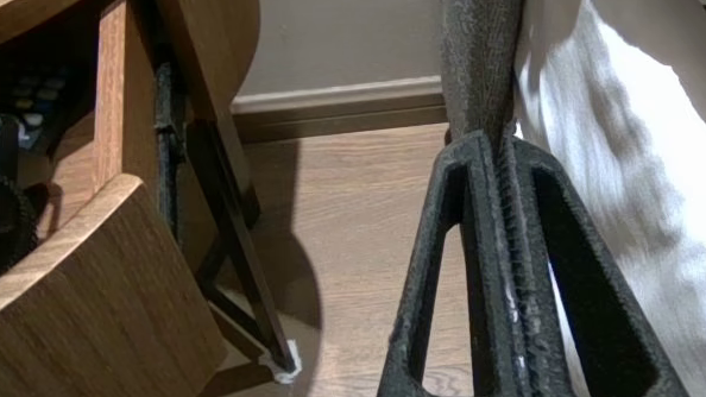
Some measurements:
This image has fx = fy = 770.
As far as I can tell, the spot at pixel (492, 38) is 57 cm from the camera.
Checking the spot at pixel (549, 128) against the spot at pixel (304, 295), the farther from the camera turns out to be the spot at pixel (304, 295).
Along the camera's viewing axis, the spot at pixel (250, 276) is 75 cm out.
As far as I can tell, the spot at pixel (560, 79) is 45 cm from the camera.
In the real scene, the spot at pixel (492, 38) and the spot at pixel (549, 128) are separated by 12 cm, point to point.
